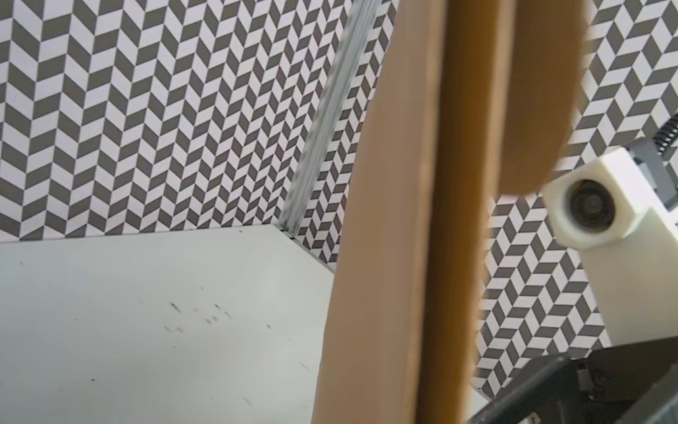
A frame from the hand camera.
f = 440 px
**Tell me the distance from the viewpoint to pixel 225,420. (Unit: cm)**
The distance between the lens and pixel 225,420 is 42.5 centimetres.

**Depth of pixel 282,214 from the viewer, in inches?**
Pixel 282,214 has a depth from the camera of 35.7 inches.

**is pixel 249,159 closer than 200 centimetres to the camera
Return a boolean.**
True

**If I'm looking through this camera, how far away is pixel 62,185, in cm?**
Pixel 62,185 has a depth from the camera of 56.9 centimetres.

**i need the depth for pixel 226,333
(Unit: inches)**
From where the picture was taken, pixel 226,333 is about 21.2 inches away.

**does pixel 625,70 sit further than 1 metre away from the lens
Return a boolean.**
False

